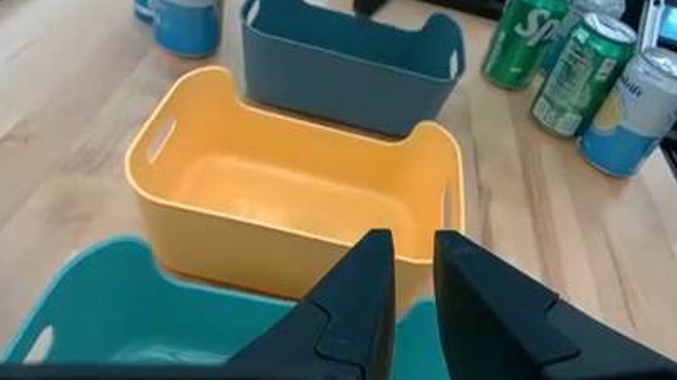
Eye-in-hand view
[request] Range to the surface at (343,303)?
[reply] 73mm.
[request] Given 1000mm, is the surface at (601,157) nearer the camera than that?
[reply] Yes.
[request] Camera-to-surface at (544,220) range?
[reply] 475mm.
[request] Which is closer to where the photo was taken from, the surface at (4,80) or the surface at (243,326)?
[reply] The surface at (243,326).
